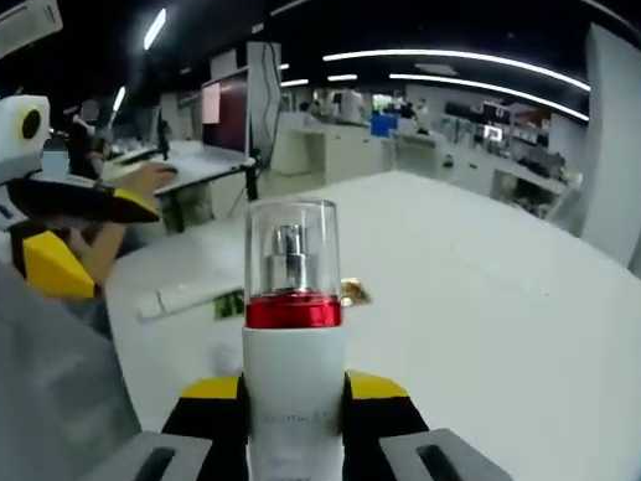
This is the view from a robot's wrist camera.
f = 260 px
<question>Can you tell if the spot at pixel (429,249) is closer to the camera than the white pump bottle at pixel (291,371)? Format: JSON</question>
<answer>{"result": false}</answer>
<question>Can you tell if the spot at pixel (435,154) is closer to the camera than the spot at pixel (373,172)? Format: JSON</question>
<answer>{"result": true}</answer>
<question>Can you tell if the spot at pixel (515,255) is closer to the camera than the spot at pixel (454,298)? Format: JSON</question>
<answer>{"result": false}</answer>
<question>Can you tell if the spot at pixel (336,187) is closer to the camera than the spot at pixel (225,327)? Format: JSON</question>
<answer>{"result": false}</answer>
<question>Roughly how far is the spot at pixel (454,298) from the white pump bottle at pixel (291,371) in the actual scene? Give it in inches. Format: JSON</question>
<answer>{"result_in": 14.7}</answer>
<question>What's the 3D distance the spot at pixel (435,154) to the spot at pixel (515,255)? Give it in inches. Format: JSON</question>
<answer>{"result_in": 58.0}</answer>
